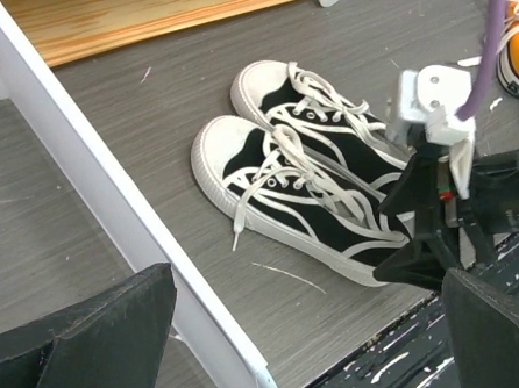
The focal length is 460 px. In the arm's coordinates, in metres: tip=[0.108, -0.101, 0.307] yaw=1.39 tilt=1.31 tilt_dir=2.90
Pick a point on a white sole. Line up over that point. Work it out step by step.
White sole: pixel (222, 198)
Where the gripper would land: (233, 368)
Offset right in the picture ~ -0.026 m
Offset up in the picture ~ 0.157 m
Picture right, in the arm's axes = (cos(yaw), sin(yaw)) = (cos(1.39), sin(1.39)) = (0.180, 0.984)
Picture up, in the arm's axes = (-sin(yaw), cos(yaw)) = (-0.984, 0.180)
Move = offset right * picture right + offset up * picture up = -0.026 * (0.180, 0.984) + 0.157 * (-0.984, 0.180) = (-0.159, 0.003) m
Goal = tip + move = (0.108, -0.101) + (-0.159, 0.003) = (-0.051, -0.098) m
Distance to move = sqrt((-0.159)**2 + 0.003**2) = 0.159 m
Lined up to begin with (within 0.02 m)? 0.159 >= 0.02, so no
